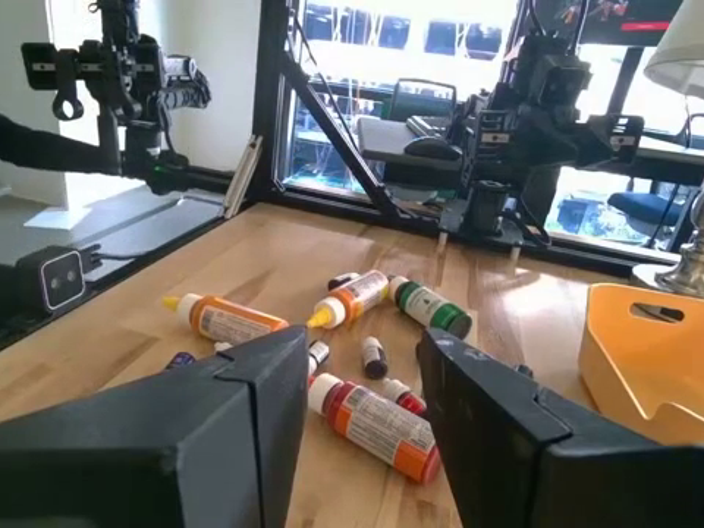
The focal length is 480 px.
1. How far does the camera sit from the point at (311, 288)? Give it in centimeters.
about 53.1 cm
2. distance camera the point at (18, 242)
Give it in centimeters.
about 234.3 cm
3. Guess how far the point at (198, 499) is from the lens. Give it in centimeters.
about 4.1 cm
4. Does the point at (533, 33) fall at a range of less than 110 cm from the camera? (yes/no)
yes
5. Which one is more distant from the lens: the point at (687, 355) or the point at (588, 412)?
the point at (687, 355)
